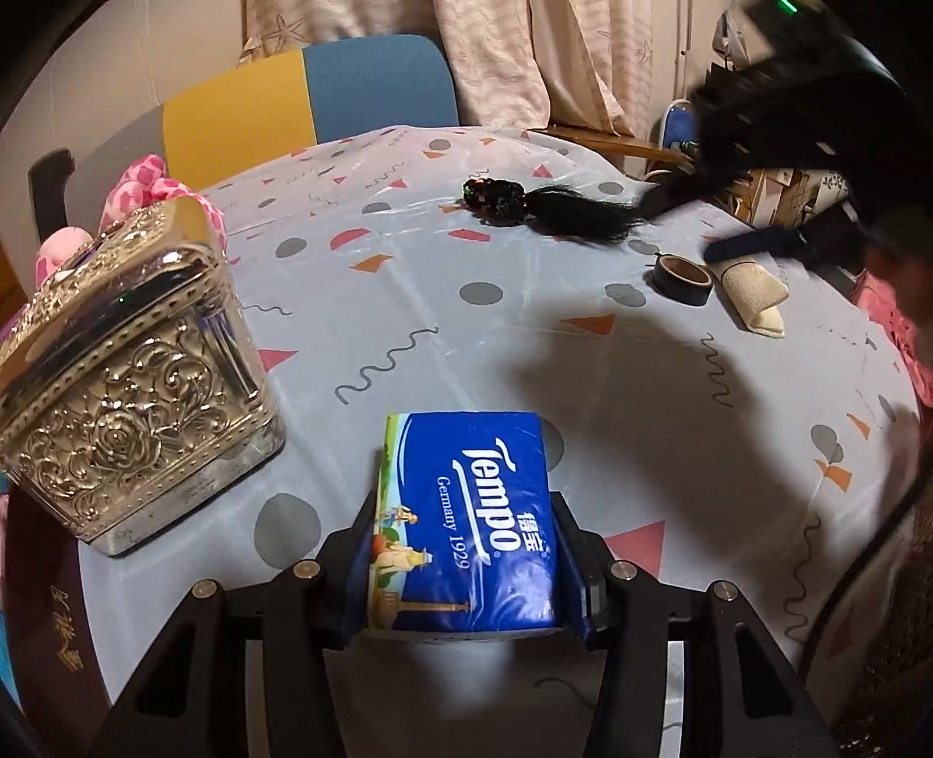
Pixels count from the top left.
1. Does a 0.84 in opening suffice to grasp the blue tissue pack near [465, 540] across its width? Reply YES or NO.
NO
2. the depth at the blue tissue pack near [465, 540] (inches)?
3.5
